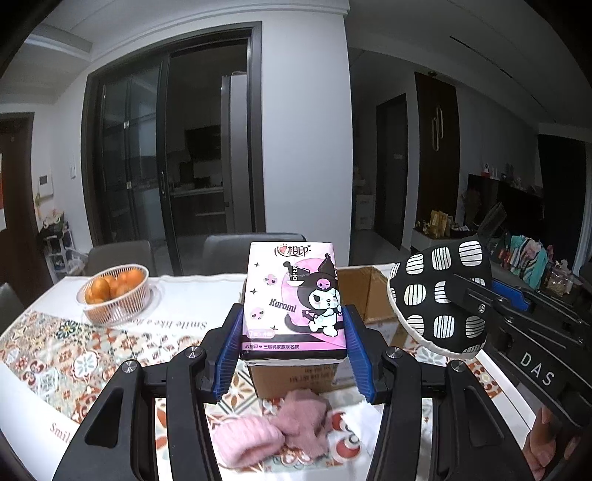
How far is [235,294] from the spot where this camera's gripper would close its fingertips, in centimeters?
50.9

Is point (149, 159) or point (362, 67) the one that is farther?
point (362, 67)

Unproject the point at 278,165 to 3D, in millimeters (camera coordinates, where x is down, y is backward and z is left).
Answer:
(-543, -1369, 94)

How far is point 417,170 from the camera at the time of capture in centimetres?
221.8

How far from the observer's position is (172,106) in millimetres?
2725

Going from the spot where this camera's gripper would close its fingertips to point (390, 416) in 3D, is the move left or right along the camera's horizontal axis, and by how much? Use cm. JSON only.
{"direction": "right", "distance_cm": 2.7}

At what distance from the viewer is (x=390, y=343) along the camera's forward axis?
285 mm

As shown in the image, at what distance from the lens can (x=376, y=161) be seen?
10.778ft

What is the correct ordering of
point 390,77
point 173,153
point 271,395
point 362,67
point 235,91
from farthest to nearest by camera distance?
point 173,153 → point 362,67 → point 390,77 → point 235,91 → point 271,395

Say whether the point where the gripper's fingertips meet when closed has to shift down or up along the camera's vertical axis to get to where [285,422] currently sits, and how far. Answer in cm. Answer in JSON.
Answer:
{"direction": "down", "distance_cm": 18.6}

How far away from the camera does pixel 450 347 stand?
118 millimetres

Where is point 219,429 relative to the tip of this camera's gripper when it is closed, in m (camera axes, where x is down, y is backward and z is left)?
(0.187, -0.078, 0.092)

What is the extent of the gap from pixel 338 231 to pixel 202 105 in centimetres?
300.6

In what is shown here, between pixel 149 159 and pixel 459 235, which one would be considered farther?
pixel 459 235

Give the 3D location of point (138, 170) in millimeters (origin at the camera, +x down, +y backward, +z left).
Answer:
(-620, -1371, 1182)

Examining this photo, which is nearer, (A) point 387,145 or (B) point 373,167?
(A) point 387,145

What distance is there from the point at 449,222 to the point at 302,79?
2094 millimetres

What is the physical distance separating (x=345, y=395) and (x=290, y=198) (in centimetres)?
128.7

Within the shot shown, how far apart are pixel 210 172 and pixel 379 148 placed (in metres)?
2.725

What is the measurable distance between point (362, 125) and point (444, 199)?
6.330ft

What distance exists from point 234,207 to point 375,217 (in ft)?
8.673

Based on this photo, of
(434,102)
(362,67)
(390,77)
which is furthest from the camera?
(362,67)

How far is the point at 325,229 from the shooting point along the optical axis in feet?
5.082

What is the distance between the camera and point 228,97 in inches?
54.22

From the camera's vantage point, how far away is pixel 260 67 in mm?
1107

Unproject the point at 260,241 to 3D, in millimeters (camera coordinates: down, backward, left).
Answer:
(-36, -756, 109)

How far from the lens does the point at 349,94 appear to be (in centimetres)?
121.8
